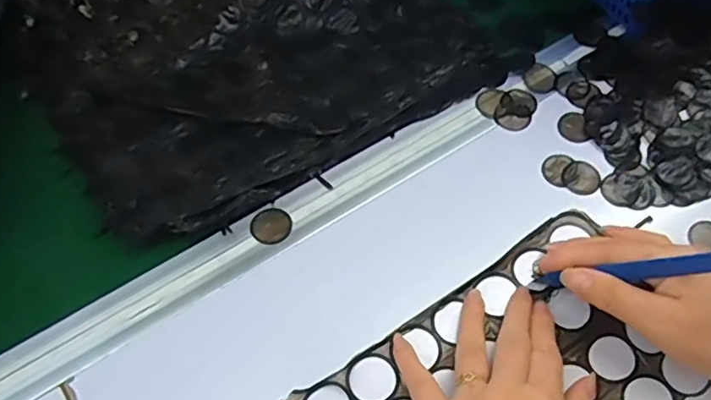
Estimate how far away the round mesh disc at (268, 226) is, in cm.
42.2
